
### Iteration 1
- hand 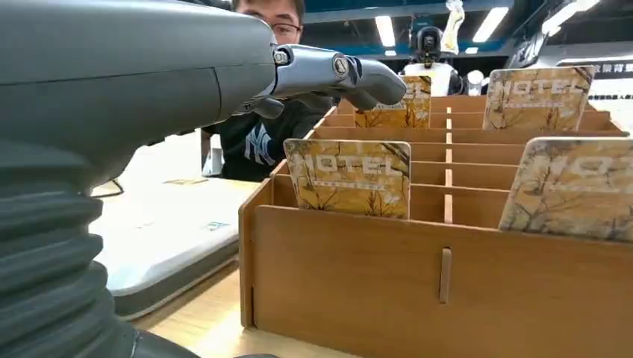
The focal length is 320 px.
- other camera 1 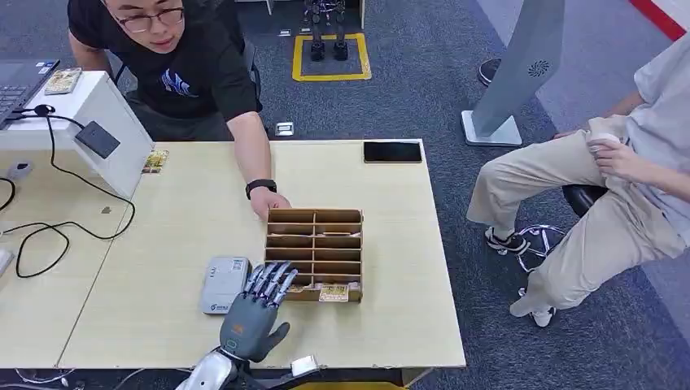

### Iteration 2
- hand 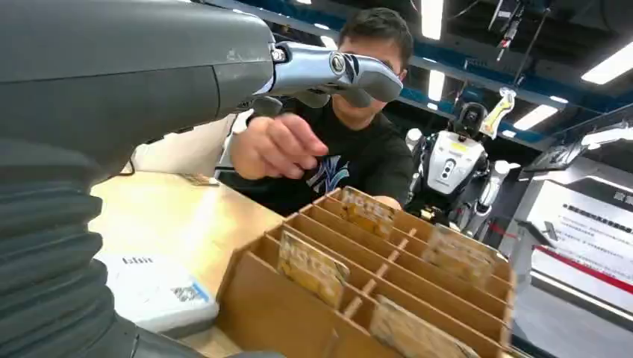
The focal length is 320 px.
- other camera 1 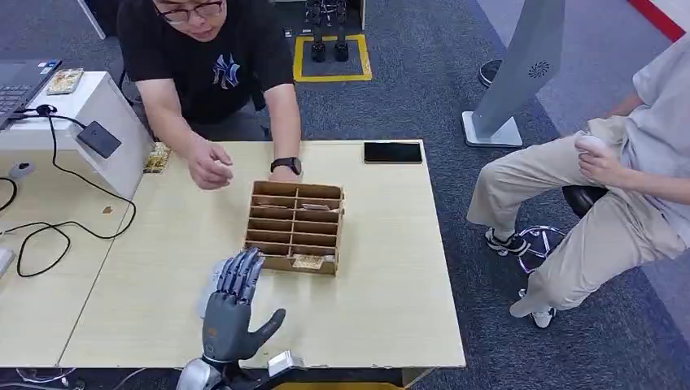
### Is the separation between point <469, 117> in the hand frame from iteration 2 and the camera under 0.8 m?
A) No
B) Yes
A) No

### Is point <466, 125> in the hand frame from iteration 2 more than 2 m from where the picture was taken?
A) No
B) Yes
A) No

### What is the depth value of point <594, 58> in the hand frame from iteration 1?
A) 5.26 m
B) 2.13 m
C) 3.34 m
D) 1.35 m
C) 3.34 m

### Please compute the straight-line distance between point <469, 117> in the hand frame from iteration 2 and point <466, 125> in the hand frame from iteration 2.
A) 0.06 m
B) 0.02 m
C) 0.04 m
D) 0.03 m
A) 0.06 m

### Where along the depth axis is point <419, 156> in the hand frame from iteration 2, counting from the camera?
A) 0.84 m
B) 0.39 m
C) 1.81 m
C) 1.81 m

